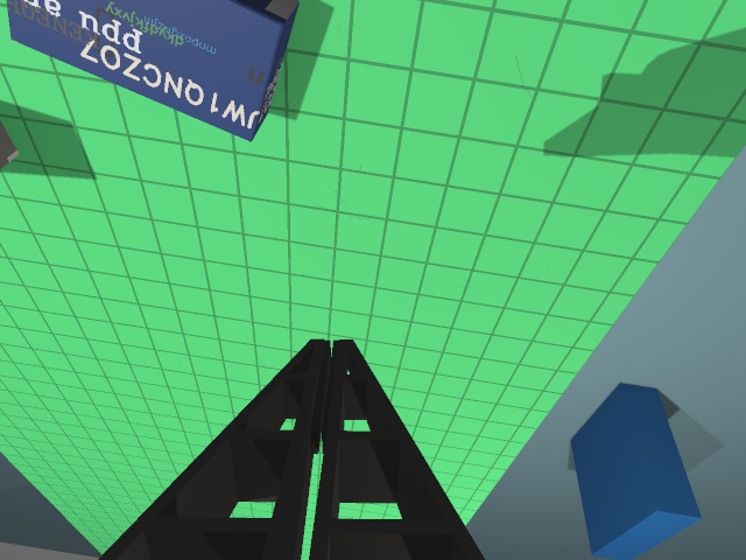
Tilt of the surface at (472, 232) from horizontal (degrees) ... 0
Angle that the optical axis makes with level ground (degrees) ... 45
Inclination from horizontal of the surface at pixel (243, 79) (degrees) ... 0
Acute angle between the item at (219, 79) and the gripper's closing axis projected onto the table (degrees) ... 22
